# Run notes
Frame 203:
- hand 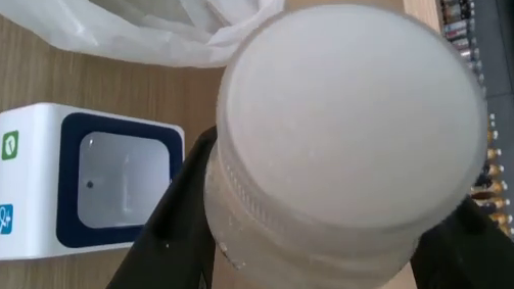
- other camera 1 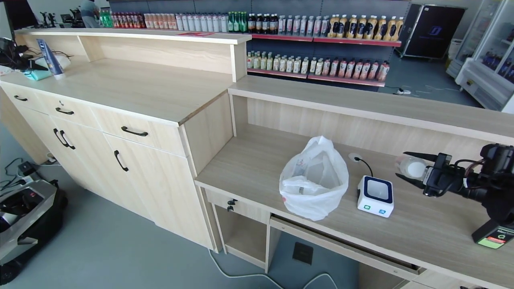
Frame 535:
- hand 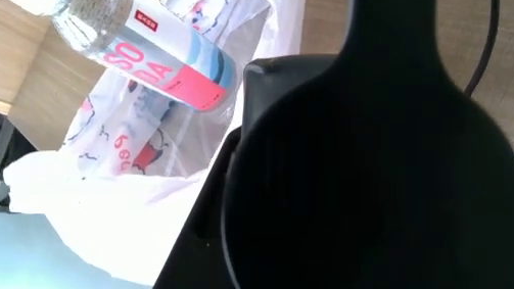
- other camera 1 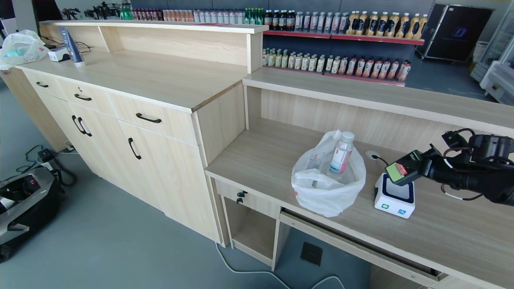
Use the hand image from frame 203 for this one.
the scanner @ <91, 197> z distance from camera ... 23 centimetres
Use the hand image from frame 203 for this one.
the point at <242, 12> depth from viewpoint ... 41 centimetres
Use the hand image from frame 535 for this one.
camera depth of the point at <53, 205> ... 28 centimetres
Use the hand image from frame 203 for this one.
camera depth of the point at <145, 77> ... 33 centimetres
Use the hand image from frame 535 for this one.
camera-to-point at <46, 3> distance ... 18 centimetres
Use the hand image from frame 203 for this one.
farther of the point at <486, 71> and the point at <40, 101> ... the point at <486, 71>
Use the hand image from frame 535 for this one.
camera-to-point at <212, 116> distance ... 34 centimetres
